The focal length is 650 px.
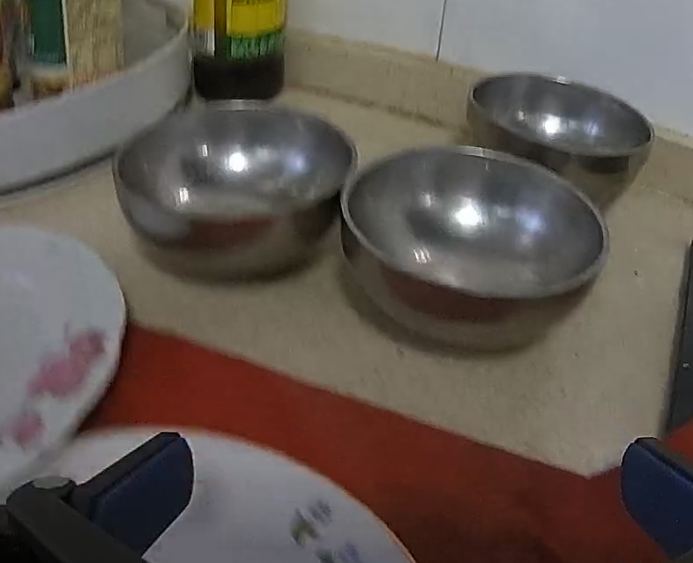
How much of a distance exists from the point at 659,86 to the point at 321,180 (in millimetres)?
226

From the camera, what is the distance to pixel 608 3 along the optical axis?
351 millimetres

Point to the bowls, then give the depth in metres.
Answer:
(472, 231), 0.290 metres

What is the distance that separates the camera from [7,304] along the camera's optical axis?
0.842 ft

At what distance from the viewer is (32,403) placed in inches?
8.30

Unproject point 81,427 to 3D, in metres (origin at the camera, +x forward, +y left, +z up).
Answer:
(0.214, 0.093, -0.050)

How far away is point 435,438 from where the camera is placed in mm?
221

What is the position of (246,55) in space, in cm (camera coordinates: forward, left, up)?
(41.5, 6.8, 14.8)

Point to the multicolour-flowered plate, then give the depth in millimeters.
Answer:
(259, 541), 178 millimeters

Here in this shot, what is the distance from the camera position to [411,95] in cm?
43.5

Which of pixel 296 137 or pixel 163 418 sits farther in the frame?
pixel 296 137

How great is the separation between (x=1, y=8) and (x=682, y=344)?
371 mm

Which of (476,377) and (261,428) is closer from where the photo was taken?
(261,428)

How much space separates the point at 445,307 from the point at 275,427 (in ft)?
0.237

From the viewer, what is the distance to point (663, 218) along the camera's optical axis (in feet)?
1.178

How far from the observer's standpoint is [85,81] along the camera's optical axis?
1.067 ft

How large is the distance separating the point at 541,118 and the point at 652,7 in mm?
100

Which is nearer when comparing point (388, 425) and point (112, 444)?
point (112, 444)

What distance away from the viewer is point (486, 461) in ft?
0.702
